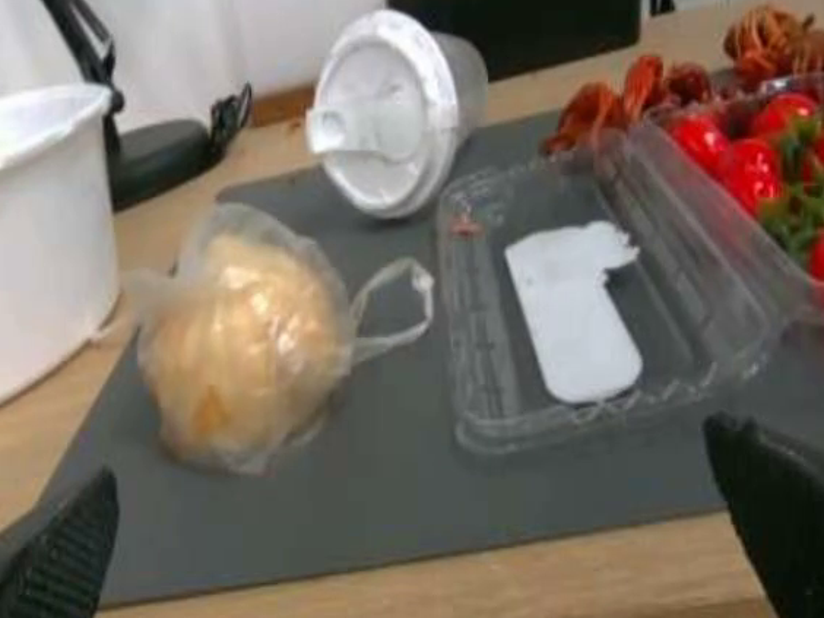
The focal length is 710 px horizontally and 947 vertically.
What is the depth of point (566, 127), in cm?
45.3
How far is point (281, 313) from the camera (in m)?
0.275
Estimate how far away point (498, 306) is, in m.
0.321
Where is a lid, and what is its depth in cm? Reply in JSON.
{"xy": [383, 120], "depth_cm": 41.0}
